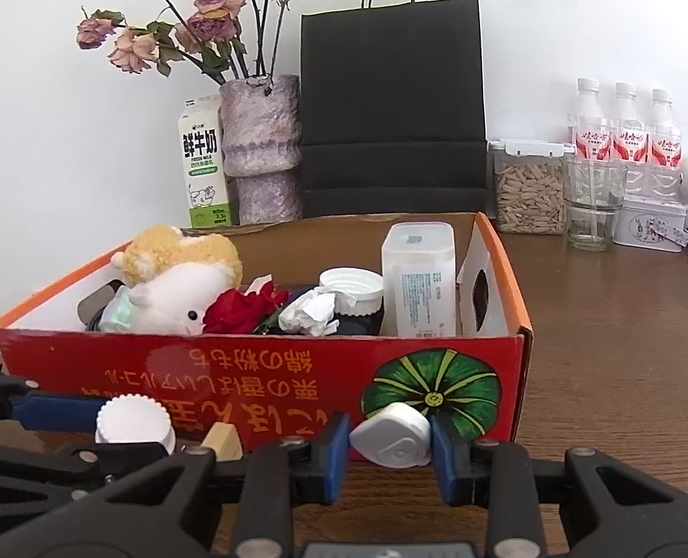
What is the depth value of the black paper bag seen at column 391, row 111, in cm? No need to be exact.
55
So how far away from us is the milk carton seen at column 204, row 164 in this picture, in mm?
669
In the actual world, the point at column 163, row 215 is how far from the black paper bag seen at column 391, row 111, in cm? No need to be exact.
53
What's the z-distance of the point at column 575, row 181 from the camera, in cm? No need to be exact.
48
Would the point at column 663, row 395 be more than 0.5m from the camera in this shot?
no
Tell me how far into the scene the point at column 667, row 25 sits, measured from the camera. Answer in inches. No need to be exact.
18
